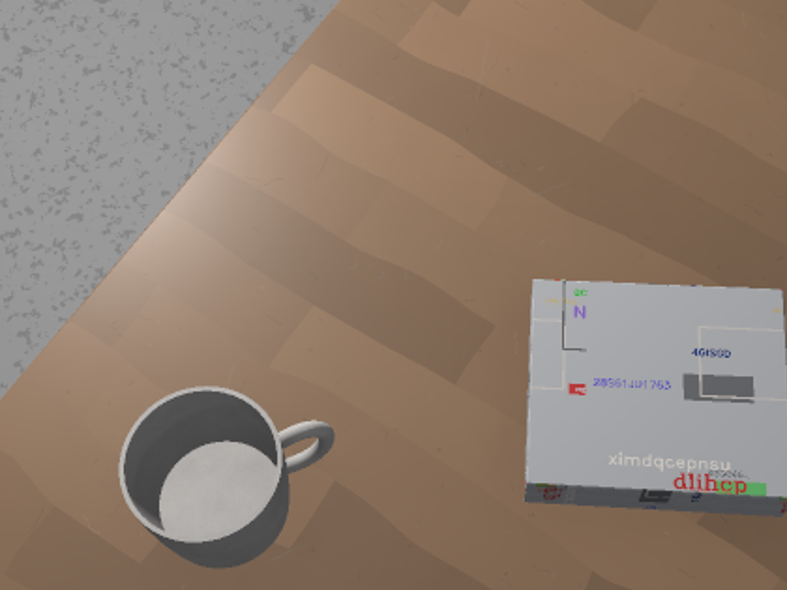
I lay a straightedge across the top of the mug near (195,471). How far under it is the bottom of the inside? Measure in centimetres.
7.2 cm
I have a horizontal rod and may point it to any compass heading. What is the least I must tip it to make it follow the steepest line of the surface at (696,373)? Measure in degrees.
0°
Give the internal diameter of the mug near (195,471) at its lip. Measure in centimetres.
8.9 cm
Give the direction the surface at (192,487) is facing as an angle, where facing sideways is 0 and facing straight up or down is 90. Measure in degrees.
90°
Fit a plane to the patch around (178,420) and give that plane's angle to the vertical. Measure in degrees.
3°
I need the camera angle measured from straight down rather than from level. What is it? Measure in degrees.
27°
